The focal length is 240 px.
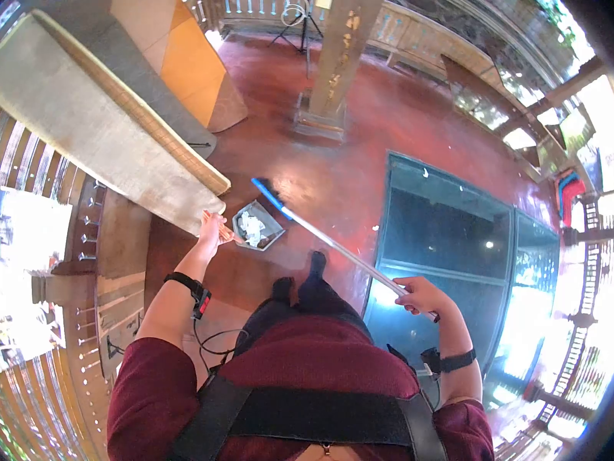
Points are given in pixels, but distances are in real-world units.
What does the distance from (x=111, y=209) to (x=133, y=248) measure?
0.395 metres

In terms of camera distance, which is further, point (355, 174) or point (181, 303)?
point (355, 174)

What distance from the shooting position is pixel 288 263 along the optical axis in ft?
4.153

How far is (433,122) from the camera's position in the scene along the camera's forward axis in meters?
1.600

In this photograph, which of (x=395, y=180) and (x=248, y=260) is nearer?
(x=248, y=260)

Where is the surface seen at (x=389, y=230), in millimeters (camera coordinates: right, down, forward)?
(511, 0, 1391)

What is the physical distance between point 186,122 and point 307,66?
91.5cm

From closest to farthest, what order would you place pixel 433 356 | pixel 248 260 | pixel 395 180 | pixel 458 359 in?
pixel 458 359 → pixel 433 356 → pixel 248 260 → pixel 395 180

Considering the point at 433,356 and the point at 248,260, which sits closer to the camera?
the point at 433,356

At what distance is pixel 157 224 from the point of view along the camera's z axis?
4.289 ft

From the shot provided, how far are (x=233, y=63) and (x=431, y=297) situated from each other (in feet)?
5.737

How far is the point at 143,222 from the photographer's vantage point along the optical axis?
1.116 meters

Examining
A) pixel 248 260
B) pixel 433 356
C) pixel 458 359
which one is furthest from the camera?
pixel 248 260

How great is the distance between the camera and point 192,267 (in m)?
0.407

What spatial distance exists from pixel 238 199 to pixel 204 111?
0.529 meters

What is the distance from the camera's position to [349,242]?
1350 mm

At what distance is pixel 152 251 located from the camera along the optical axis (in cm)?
125.5

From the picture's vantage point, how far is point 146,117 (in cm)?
61.4

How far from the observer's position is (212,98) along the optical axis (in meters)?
0.993

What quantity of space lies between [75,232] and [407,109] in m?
2.276

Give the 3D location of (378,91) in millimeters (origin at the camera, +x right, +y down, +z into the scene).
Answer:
(582, -1073, 1552)

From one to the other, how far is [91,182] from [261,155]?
0.943m

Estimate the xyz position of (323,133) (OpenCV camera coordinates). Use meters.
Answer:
(0.097, -0.513, 1.176)
